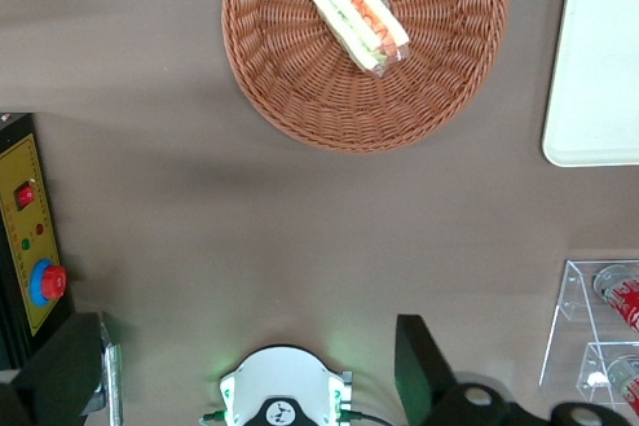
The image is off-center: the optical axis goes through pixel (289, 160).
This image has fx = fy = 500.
how far away is the sandwich from the gripper's fingertips in x, y and z? use inches and camera axes x right, y up, z backward, measuring from the fingertips.
(2.9, 7.8, -12.3)
